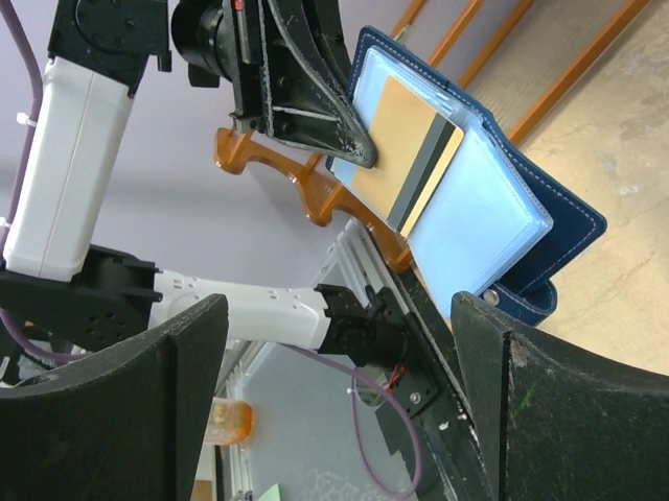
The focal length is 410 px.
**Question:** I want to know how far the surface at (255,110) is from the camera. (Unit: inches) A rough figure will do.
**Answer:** 11 inches

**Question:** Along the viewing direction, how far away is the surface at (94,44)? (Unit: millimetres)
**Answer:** 273 millimetres

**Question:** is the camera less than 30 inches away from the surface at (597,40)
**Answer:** Yes

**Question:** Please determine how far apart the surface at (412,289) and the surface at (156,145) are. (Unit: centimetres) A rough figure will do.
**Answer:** 44 centimetres

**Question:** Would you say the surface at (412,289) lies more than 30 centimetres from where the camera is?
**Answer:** Yes

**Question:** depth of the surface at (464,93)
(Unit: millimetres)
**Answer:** 195 millimetres

